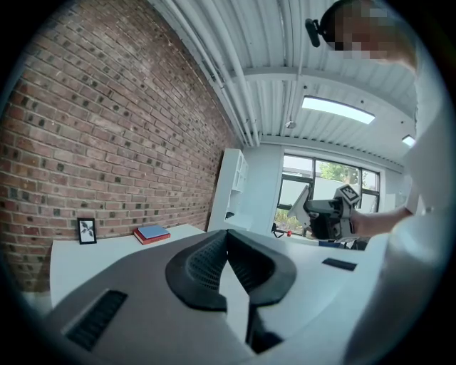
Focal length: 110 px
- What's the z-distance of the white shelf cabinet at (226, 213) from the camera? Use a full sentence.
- Along the camera's viewing axis, the white shelf cabinet at (226, 213) is 2.038 m out.
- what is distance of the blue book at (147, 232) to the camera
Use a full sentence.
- Measured from the camera, the blue book at (147, 232) is 0.672 m away.
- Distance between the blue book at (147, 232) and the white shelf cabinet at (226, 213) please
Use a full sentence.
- The actual distance between the blue book at (147, 232) and the white shelf cabinet at (226, 213) is close to 1.512 m.
